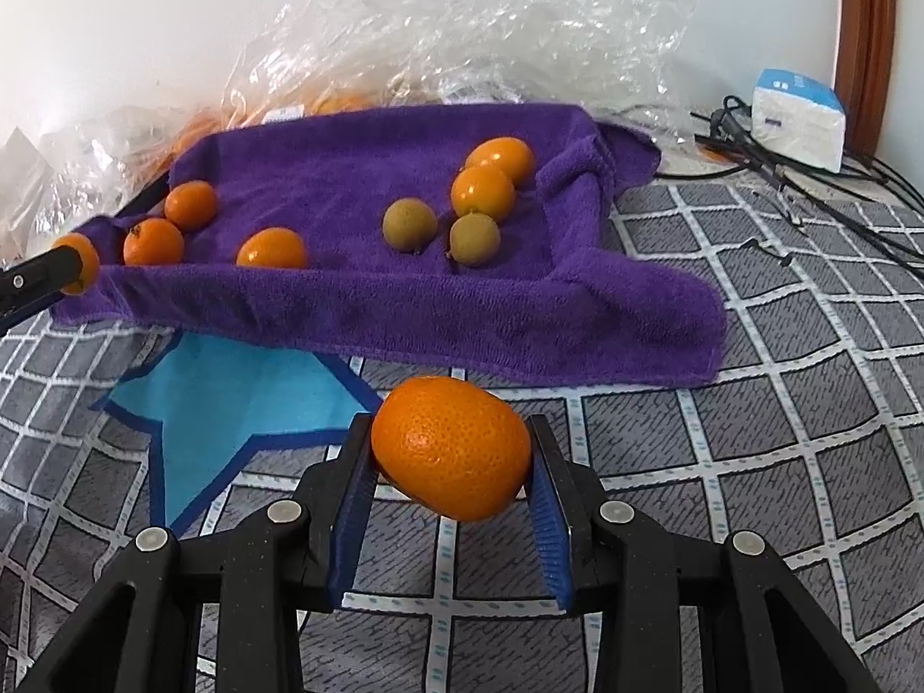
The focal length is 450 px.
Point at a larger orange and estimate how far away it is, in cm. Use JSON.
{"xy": [447, 442], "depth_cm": 9.4}
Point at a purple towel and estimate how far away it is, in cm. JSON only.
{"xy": [561, 311], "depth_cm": 14.7}
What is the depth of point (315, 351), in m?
0.19
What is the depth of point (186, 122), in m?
0.38
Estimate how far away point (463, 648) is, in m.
0.10
